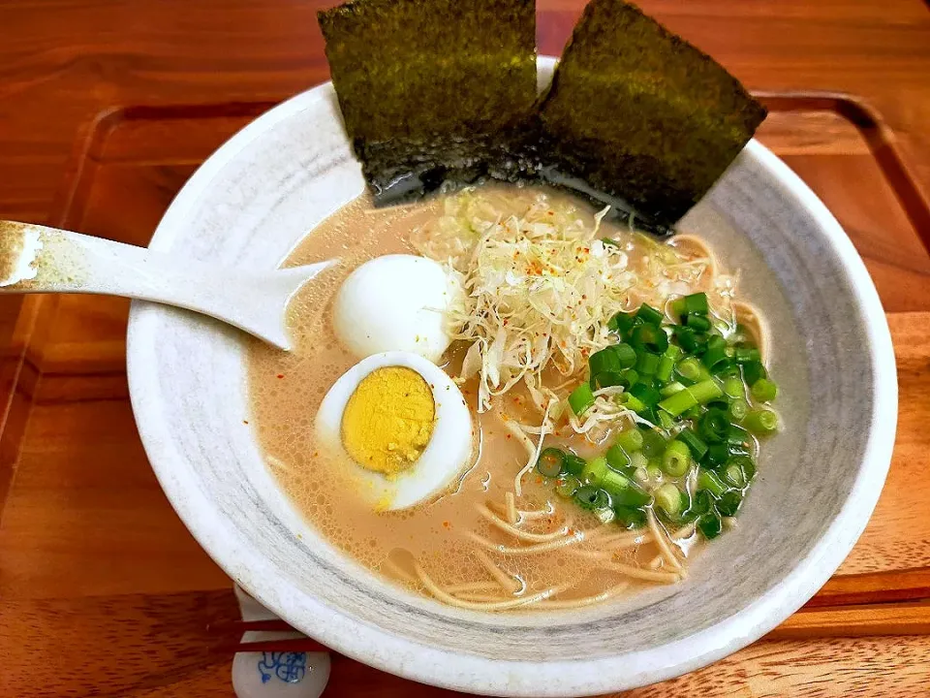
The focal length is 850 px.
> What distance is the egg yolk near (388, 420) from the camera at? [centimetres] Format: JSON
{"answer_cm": 23.1}
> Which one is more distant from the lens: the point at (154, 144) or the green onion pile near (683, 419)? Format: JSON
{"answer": "point at (154, 144)"}
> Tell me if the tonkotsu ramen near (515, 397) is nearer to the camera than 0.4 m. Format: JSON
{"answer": true}
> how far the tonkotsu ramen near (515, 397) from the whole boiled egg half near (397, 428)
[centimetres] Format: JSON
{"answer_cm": 4.5}
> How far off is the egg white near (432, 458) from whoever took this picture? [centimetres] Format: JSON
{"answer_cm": 23.2}
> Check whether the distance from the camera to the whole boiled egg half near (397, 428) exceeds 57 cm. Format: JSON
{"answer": false}
